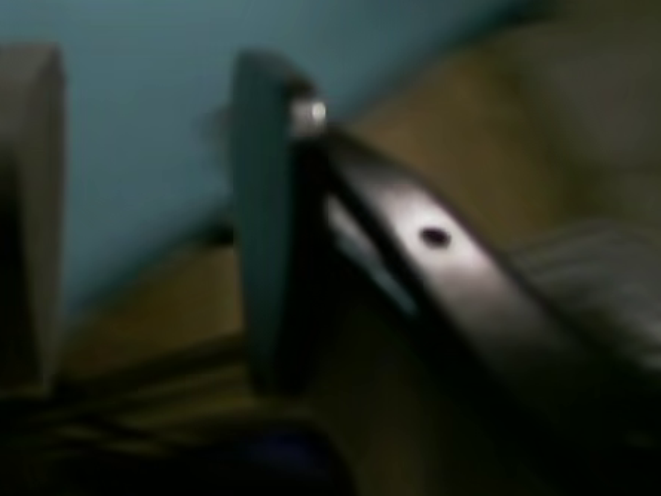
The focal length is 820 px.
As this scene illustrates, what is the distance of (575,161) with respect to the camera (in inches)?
65.67

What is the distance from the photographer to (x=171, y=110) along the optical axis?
374 mm

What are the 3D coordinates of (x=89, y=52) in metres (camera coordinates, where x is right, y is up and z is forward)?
(-0.107, 0.087, 0.346)

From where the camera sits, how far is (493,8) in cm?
68.2

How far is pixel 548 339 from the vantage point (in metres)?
0.073

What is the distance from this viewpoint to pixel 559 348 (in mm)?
72

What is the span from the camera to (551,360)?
0.232ft

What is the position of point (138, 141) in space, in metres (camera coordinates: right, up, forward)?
(-0.085, 0.047, 0.352)

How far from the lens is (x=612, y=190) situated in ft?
5.458

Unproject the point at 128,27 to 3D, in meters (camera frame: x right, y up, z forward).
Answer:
(-0.095, 0.104, 0.368)

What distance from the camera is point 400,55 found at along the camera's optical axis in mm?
551

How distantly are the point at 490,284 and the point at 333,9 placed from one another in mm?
458

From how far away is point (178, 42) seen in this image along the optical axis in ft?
1.289
